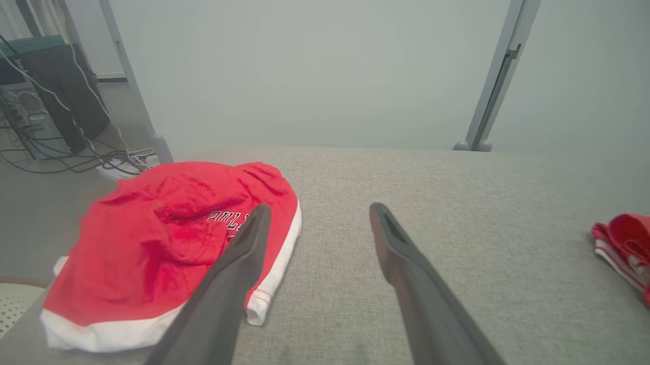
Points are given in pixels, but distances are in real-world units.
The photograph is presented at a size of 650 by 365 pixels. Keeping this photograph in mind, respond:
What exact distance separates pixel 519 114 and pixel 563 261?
66.0cm

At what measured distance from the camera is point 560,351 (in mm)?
156

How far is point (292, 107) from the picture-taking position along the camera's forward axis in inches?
28.09

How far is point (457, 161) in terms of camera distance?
0.38 meters

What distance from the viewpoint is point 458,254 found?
0.22 metres

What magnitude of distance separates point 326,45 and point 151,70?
491mm

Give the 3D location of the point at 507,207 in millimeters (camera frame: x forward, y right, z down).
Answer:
(272, 204, 15)

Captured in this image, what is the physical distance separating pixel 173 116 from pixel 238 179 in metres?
0.63

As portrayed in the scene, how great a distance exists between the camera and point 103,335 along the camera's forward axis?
0.15m

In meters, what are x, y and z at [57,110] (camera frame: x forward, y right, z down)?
(1.089, -1.244, -0.394)

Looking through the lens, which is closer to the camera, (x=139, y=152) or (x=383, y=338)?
(x=383, y=338)

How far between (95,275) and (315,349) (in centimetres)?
17.1

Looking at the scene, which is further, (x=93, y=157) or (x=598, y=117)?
(x=93, y=157)

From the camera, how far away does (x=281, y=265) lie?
0.663 feet

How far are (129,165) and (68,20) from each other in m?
2.35

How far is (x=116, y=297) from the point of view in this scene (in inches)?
6.79

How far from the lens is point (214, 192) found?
26.2 cm

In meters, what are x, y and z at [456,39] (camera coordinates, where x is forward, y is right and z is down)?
(0.590, 0.321, -0.378)

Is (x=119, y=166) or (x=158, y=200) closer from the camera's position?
(x=158, y=200)

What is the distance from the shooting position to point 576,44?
57.4 centimetres

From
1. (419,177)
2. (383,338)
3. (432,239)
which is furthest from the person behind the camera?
(419,177)

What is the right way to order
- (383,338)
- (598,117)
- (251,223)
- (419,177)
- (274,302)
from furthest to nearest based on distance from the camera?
(598,117) → (419,177) → (274,302) → (383,338) → (251,223)

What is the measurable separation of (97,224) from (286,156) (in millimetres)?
252
